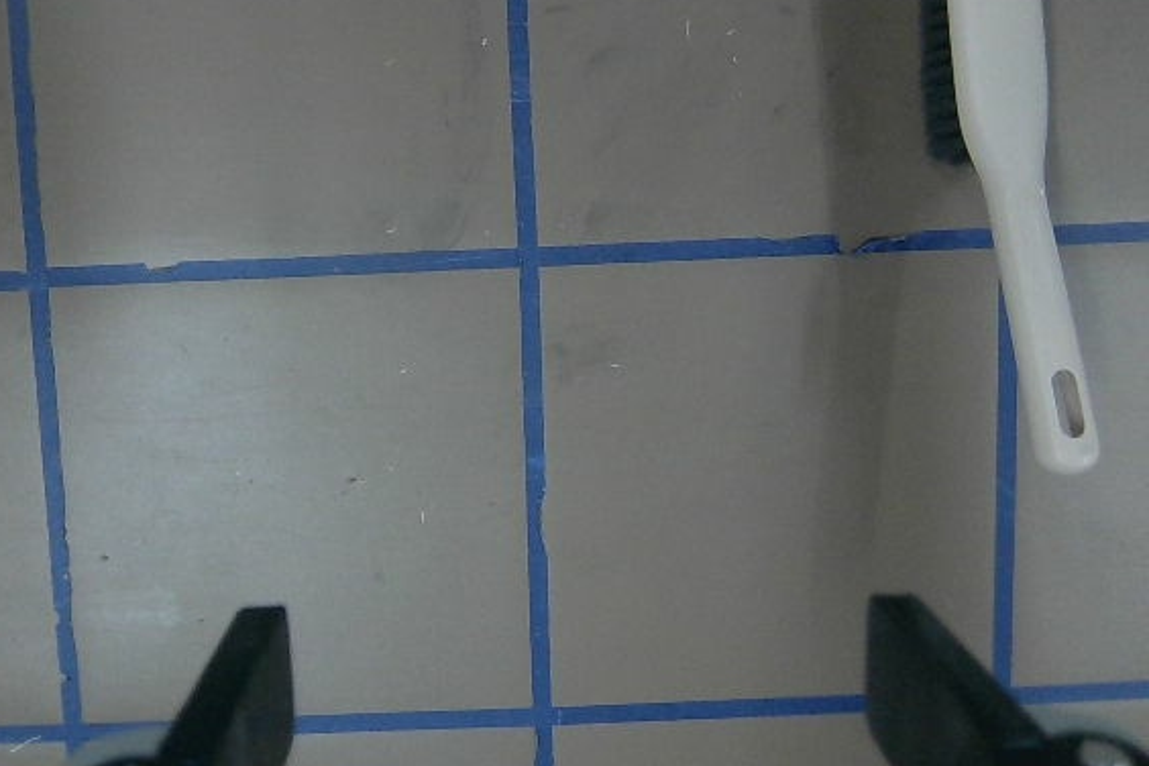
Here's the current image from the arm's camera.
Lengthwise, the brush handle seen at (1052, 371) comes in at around 12.4 centimeters.
